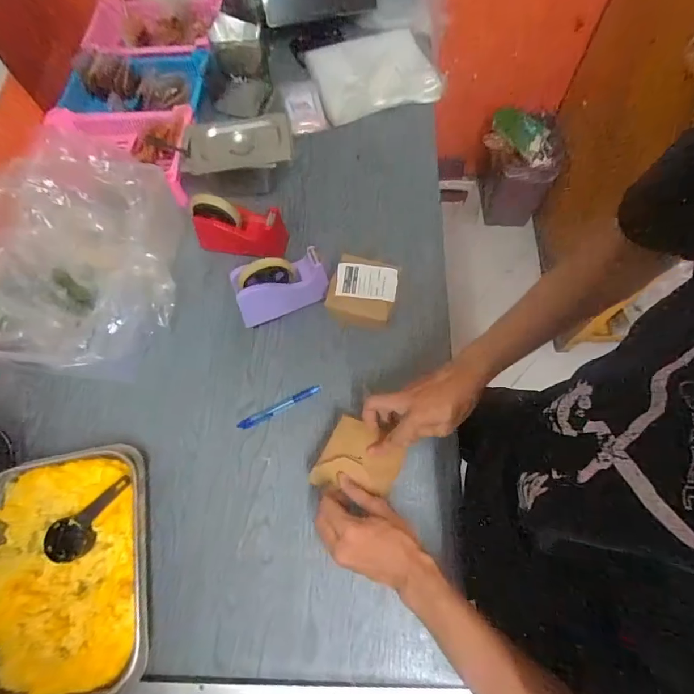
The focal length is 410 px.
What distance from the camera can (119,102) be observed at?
2.974 feet

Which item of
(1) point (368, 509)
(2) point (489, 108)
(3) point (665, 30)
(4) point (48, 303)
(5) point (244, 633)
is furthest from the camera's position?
(2) point (489, 108)

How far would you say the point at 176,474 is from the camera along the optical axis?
60.1 centimetres

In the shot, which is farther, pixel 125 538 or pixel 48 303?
pixel 48 303

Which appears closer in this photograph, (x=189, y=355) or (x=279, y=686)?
(x=279, y=686)

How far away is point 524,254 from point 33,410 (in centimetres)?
170.5

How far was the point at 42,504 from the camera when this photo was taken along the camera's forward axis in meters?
0.59

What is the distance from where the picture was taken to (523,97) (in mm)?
1526

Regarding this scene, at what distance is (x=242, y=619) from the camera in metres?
0.54

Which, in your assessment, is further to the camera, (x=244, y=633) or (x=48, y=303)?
(x=48, y=303)

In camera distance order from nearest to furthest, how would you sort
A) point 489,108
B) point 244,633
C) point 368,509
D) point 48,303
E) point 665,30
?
point 368,509 → point 244,633 → point 48,303 → point 665,30 → point 489,108

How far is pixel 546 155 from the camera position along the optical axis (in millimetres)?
1421

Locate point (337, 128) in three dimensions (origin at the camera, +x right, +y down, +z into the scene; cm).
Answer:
(-2.0, -46.9, 88.0)

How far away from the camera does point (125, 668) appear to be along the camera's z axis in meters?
0.48

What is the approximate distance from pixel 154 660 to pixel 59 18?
1335 millimetres

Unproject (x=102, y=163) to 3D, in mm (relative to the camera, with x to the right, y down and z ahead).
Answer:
(-402, -302, 672)

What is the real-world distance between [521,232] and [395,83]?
3.403 feet

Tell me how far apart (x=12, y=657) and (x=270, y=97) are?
100.7cm

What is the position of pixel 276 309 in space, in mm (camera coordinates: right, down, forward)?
(-117, -61, 677)

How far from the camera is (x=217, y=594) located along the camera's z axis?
546 mm

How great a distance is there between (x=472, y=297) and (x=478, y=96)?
74.7 cm

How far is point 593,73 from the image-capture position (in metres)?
1.29

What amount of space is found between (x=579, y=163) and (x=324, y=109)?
41.69 inches
